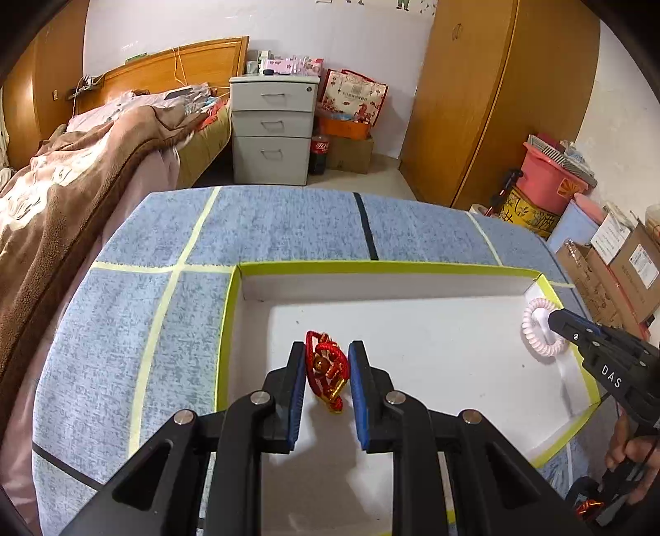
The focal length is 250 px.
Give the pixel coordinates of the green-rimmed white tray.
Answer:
(373,268)

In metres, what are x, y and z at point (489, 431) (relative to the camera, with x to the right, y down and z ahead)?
(0.045, 0.041, 0.051)

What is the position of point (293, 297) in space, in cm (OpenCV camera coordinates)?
(-2.1, 0.9, 16.3)

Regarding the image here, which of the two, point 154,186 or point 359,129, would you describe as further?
point 359,129

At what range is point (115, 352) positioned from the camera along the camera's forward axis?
11.9cm

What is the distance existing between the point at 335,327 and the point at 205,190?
0.210 meters

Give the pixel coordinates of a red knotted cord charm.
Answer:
[327, 373]

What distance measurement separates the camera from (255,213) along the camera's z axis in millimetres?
226

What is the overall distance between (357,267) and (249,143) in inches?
45.33

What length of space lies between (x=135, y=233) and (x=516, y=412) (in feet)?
1.157

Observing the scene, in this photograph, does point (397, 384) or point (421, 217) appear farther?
point (421, 217)

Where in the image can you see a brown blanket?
(74,173)

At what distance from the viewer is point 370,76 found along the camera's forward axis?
3.678 feet

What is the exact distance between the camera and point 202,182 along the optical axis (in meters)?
1.139

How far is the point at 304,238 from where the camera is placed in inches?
8.29

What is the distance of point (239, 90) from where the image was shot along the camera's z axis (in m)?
0.812

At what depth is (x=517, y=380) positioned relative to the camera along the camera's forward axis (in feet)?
0.468

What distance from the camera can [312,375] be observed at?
108 millimetres

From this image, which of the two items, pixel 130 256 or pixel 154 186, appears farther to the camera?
pixel 154 186

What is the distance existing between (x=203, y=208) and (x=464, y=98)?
110.1cm
